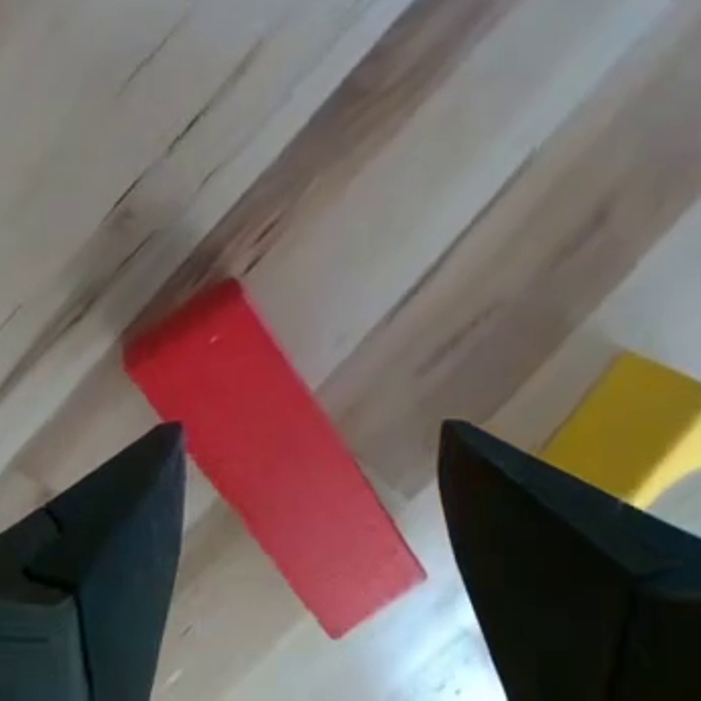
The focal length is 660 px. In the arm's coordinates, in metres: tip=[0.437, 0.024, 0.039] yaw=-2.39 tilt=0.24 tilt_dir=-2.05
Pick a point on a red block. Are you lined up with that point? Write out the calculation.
Red block: at (214, 374)
Spot straight below the gripper: (277, 391)
Gap right in the image ≈ -0.013 m
Gap up in the image ≈ 0.004 m
Image right, in the arm's axes = (cos(yaw), sin(yaw)) = (cos(-2.39), sin(-2.39)) = (-0.731, -0.683)
Image up, in the arm's axes = (-sin(yaw), cos(yaw)) = (0.683, -0.731)
Move = gap right × image right + gap up × image up = -0.013 × (-0.731, -0.683) + 0.004 × (0.683, -0.731) = (0.012, 0.006) m
Target = tip + move = (0.437, 0.024) + (0.012, 0.006) = (0.449, 0.030) m
Distance to move = √(0.012² + 0.006²) = 0.013 m
Lined up (within 0.02 m)? 0.013 < 0.02, so yes
